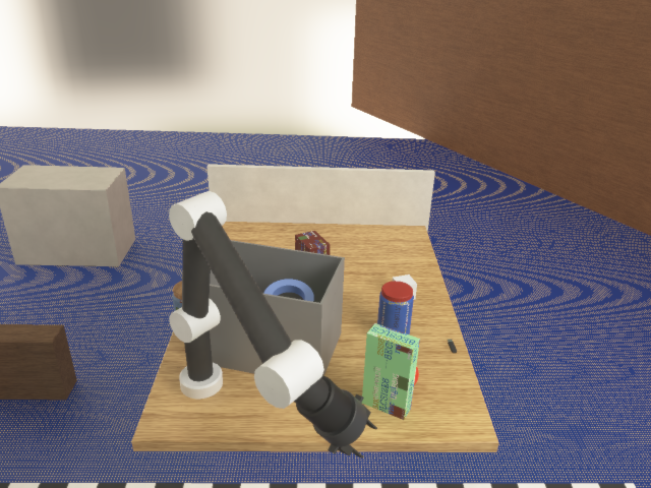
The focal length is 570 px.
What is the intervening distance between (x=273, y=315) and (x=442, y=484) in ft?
1.142

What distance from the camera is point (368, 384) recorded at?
1.196 m

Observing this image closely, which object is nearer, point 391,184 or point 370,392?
point 370,392

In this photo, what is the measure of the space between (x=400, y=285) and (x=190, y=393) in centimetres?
54.4

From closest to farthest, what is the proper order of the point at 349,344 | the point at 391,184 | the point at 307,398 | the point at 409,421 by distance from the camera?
the point at 307,398 → the point at 409,421 → the point at 349,344 → the point at 391,184

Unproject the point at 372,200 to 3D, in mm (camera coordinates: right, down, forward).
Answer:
(160, -146, 1936)

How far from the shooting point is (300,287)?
1.326m

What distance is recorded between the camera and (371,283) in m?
1.651

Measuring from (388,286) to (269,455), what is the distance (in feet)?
3.755

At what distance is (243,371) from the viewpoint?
1.311m

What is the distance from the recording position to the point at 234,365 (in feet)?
4.297

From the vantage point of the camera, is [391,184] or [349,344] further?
[391,184]

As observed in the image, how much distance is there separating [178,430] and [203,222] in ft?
1.468

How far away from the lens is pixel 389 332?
3.744ft

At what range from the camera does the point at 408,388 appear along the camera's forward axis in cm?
115.1

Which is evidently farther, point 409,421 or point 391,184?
point 391,184

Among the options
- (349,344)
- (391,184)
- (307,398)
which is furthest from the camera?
(391,184)

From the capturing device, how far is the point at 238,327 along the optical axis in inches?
49.37

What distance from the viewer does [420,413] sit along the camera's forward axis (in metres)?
1.207

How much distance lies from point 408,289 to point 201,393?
53.1cm

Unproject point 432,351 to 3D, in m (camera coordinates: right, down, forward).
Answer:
(0.261, 0.261, 1.388)

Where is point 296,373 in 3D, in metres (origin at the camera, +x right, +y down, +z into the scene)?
(-0.040, 0.180, 0.800)

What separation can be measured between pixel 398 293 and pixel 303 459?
112.2 cm
